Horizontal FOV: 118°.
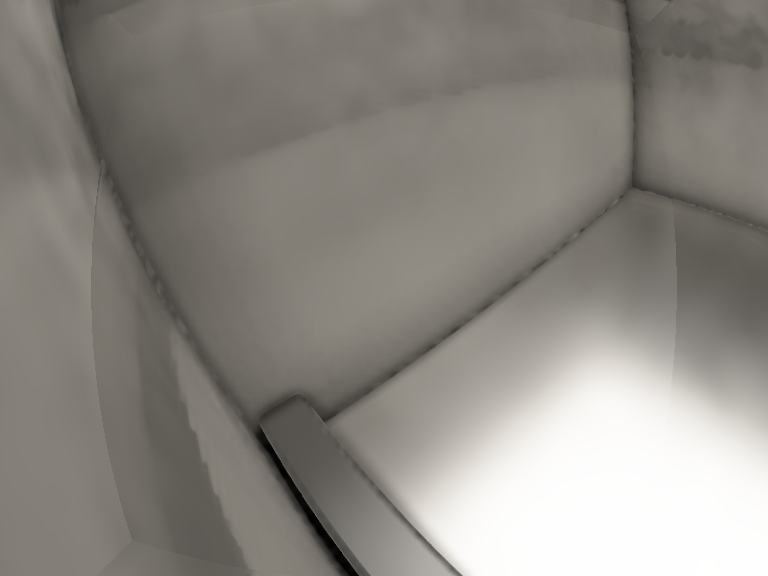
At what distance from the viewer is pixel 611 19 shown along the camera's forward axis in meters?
0.212

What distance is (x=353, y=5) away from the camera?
110mm

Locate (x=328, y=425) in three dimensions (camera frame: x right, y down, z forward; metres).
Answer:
(-0.027, 0.067, 0.171)

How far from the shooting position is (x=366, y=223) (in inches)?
5.90

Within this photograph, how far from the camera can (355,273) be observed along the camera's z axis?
0.155 meters

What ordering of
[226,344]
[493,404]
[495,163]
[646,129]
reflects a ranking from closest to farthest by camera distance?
1. [226,344]
2. [493,404]
3. [495,163]
4. [646,129]

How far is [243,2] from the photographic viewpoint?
89 mm

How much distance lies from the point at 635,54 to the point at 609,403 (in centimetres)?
31.7

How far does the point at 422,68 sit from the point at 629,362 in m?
0.170

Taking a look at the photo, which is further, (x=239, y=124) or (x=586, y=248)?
(x=586, y=248)

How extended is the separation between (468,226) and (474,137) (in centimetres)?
4.6

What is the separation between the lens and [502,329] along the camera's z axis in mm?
201

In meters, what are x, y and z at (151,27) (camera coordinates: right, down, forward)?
(-0.069, -0.078, 0.077)

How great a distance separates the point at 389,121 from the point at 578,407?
148 mm

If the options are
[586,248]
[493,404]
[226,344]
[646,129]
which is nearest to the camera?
[226,344]

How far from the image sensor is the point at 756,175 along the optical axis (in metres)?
0.199

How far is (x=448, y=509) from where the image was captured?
4.89 inches

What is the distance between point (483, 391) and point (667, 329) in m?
0.115

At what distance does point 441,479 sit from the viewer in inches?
5.36

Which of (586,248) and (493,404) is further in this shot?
(586,248)

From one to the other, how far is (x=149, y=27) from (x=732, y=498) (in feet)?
0.864

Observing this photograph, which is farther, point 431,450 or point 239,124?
point 431,450

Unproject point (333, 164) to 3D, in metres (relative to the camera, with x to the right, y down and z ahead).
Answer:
(-0.019, -0.046, 0.132)
